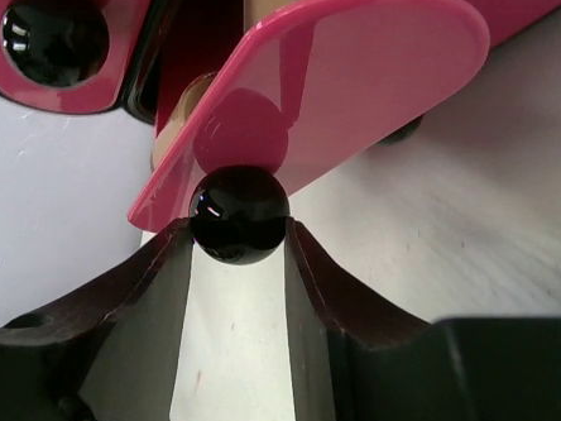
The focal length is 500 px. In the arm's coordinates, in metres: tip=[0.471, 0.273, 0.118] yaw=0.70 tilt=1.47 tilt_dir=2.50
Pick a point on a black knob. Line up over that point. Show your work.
Black knob: at (240, 205)
Going straight down, the gripper lands at: (473, 262)
Gap right in the image ≈ 0.013 m, after correcting for the viewing angle (in raw pixels, the point is left of the landing spot)
Gap up in the image ≈ 0.002 m
Image right, in the arm's axes = (cos(yaw), sin(yaw)) = (cos(0.70), sin(0.70)) = (0.765, 0.644)
Image up, in the arm's axes = (-sin(yaw), cos(yaw)) = (-0.644, 0.765)
Move = gap right × image right + gap up × image up = 0.013 × (0.765, 0.644) + 0.002 × (-0.644, 0.765) = (0.009, 0.010) m
Target = tip + move = (0.471, 0.273) + (0.009, 0.010) = (0.480, 0.283) m
Length of the move = √(0.009² + 0.010²) = 0.013 m
Lined up already (within 0.02 m)? 0.013 < 0.02, so yes
